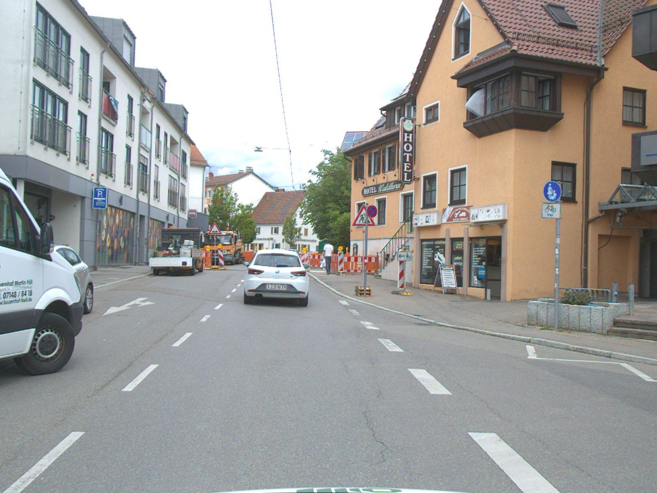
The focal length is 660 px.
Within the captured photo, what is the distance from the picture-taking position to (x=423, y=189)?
2744 centimetres

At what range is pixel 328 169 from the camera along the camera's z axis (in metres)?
53.0

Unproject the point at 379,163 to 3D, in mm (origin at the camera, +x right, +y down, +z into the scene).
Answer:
(2924, -4555, 38229)

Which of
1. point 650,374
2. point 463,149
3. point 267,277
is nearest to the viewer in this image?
point 650,374

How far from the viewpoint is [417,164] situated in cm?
2787

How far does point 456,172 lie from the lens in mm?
25202

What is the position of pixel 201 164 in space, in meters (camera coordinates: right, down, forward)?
(-14.55, -9.03, 75.86)

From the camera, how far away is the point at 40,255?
7295mm

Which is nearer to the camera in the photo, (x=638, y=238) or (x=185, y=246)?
(x=638, y=238)

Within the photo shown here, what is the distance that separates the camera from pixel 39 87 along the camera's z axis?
25.1 metres

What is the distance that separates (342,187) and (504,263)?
33.2 meters

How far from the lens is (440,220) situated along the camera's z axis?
2594 centimetres

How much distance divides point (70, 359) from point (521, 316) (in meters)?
11.2

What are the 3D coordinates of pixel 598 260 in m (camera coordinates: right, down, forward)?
(9.28, 0.45, 22.98)

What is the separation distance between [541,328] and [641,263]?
1309cm

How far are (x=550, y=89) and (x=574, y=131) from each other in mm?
1583

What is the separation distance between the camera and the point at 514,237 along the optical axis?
21962mm

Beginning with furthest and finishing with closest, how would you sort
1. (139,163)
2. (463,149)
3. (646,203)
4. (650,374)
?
(139,163) > (463,149) > (646,203) > (650,374)

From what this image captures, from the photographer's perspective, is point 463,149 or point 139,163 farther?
point 139,163

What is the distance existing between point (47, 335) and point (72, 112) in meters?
23.3

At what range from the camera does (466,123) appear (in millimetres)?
23995

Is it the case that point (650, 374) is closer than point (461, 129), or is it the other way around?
point (650, 374)

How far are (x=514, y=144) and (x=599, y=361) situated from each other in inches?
507
